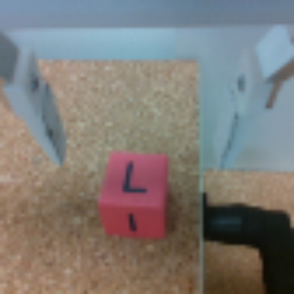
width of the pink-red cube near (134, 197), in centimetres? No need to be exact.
3
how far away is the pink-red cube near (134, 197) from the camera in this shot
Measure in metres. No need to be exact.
0.19
